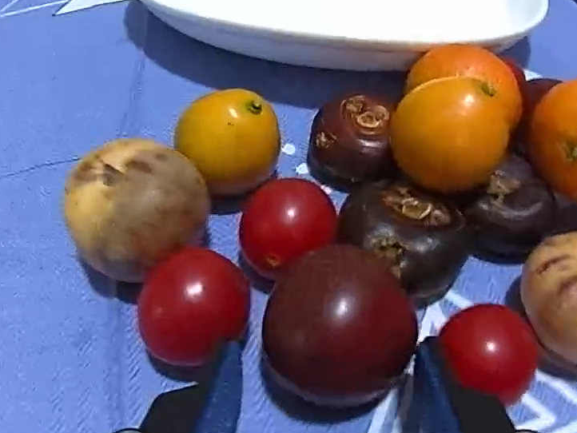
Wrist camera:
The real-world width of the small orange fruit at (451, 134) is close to 3.7 centimetres.
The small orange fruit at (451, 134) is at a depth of 13.9 centimetres.
